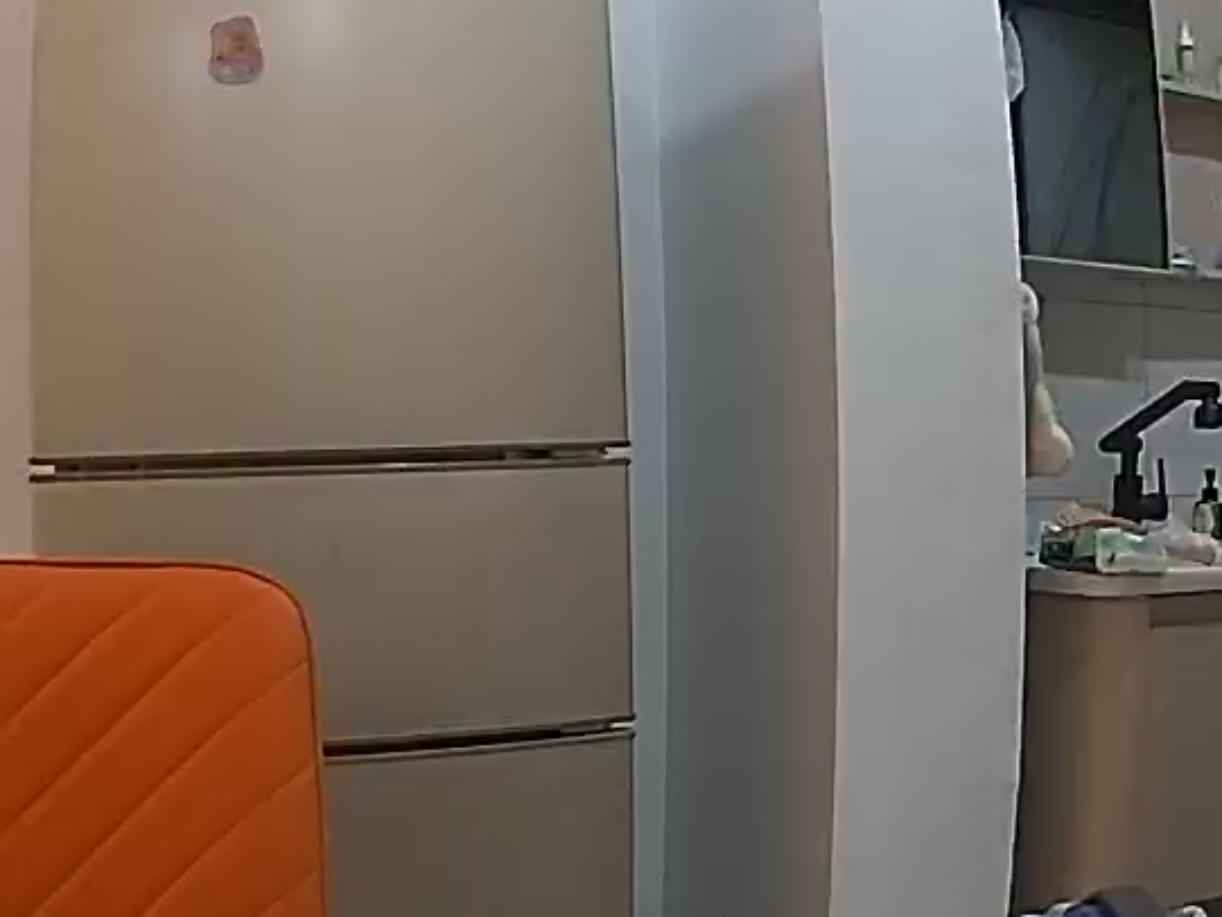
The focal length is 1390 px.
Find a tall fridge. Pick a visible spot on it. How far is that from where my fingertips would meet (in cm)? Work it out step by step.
Where the fingertips would meet: pixel (442, 851), depth ≈ 13.1 cm
Tall fridge: pixel (333, 312), depth ≈ 115.8 cm
Ahead = object depth - fingertip depth = 115.8 - 13.1 = 102.7 cm
Right of the fingertips ≈ -9.4 cm
Down from the fingertips ≈ -18.3 cm
Straight-line distance = sqrt(ahead^2 + right^2 + down^2) = sqrt(102.7^2 + (-9.4)^2 + (-18.3)^2) = 104.7 cm
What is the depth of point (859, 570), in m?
1.36
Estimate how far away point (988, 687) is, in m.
1.39
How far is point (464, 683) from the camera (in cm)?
118.7
